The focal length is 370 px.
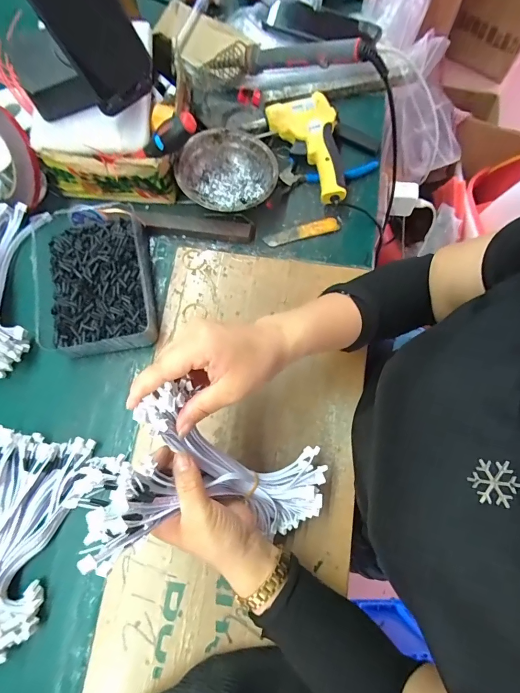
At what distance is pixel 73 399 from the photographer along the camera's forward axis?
463mm

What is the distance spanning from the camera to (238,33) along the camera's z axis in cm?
60.4

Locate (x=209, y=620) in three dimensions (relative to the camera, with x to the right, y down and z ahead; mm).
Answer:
(-53, 294, 363)

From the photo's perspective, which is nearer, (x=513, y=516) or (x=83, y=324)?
(x=513, y=516)

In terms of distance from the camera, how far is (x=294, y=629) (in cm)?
29.3

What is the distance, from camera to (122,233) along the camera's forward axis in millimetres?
499

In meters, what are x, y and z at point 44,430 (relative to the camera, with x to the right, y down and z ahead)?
(-0.254, 0.105, 0.449)

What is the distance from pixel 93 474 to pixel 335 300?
321 mm

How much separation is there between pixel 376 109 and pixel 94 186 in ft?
1.381

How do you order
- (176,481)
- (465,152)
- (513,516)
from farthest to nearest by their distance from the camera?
1. (465,152)
2. (176,481)
3. (513,516)

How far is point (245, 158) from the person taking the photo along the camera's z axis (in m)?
0.549

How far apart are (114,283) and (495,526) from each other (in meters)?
0.469

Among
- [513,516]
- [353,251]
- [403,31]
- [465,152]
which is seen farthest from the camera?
[465,152]

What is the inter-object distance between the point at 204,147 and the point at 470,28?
68.34 inches

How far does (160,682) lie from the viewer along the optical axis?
345 millimetres

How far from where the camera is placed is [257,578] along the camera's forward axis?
0.299 metres

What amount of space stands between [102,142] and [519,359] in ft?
1.706

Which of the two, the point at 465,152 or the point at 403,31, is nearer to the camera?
the point at 403,31

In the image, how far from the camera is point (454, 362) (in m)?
0.232

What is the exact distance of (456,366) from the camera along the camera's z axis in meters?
0.229

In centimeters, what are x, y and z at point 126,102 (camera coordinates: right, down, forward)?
(-14.8, -27.0, 46.6)

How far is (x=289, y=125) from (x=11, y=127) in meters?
0.337

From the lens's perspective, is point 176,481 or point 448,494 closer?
point 448,494
